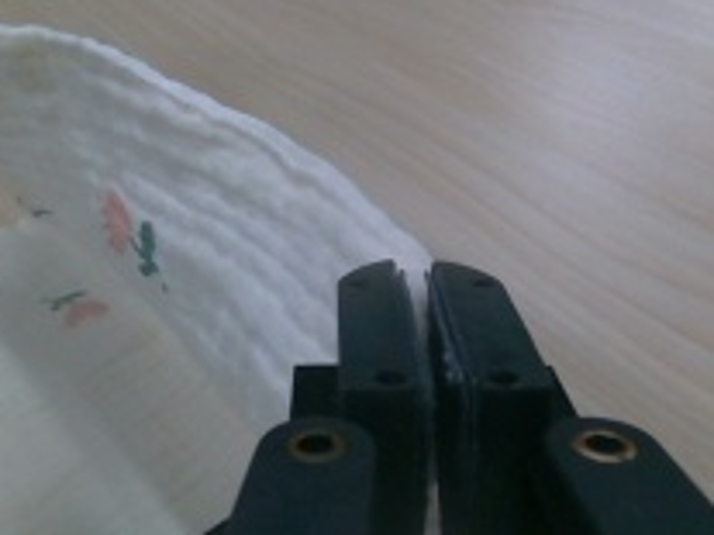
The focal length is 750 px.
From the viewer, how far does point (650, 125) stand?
33.1 centimetres

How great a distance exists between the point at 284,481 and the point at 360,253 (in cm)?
6.5

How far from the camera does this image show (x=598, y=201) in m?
0.302

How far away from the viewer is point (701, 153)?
0.314 metres

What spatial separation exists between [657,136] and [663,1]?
0.392 feet

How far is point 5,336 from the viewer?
0.947 feet

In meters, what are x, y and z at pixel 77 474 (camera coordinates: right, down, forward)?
(-0.091, 0.067, 0.241)

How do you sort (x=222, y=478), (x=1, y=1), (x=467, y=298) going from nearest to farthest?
(x=467, y=298), (x=222, y=478), (x=1, y=1)

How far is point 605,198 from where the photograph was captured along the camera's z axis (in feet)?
0.991

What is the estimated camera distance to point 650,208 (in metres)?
0.295

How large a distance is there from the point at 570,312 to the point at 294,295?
0.155 metres

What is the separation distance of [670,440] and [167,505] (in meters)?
0.154

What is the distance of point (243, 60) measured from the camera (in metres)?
0.415

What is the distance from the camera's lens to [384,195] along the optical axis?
31.9cm

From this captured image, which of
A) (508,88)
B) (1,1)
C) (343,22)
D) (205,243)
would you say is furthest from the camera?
(1,1)

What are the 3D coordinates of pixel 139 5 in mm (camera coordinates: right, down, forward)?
(-140, -169, 482)

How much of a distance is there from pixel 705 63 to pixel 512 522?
34.3cm

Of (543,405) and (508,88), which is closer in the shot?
(543,405)

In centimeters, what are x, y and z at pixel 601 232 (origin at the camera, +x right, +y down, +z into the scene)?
(9.4, -1.3, 28.9)

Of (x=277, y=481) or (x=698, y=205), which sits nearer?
(x=277, y=481)

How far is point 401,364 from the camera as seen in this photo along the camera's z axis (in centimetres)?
8.0

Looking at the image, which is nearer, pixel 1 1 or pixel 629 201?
pixel 629 201

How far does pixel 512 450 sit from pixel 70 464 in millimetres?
206
